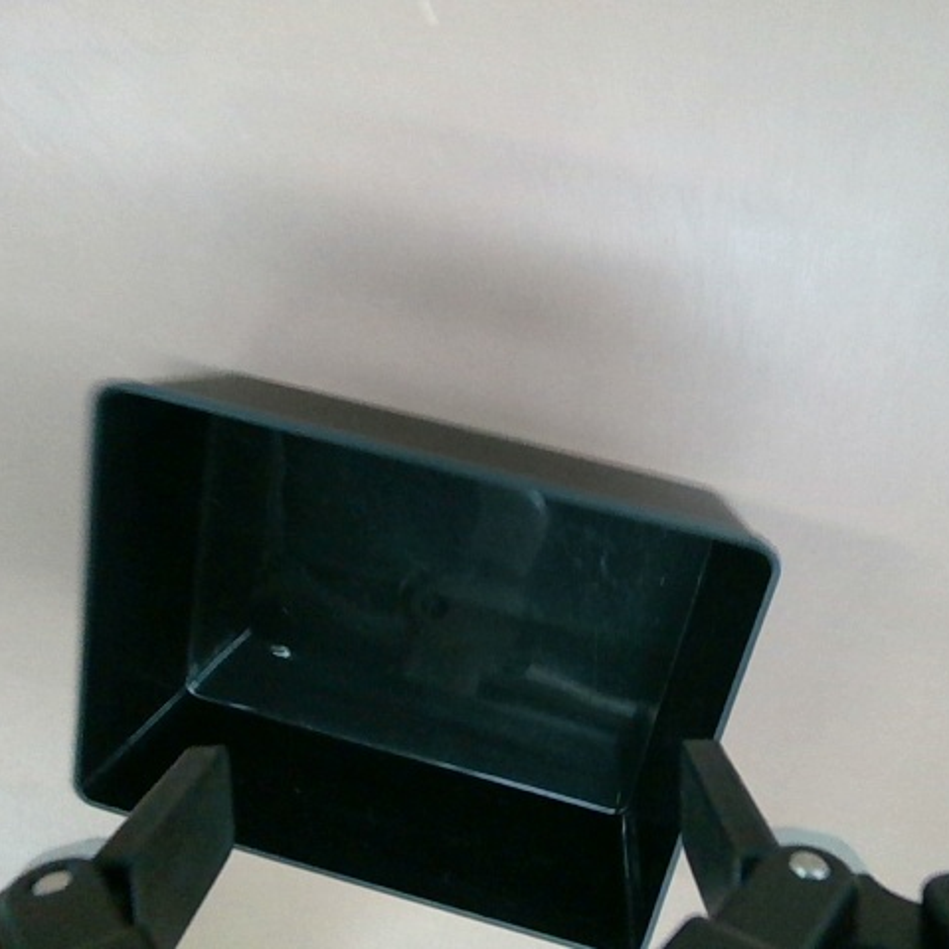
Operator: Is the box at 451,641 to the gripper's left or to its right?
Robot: left
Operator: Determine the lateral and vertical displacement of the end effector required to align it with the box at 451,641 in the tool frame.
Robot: left 1 in, down 3 in
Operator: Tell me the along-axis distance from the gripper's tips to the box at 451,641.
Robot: 12 in
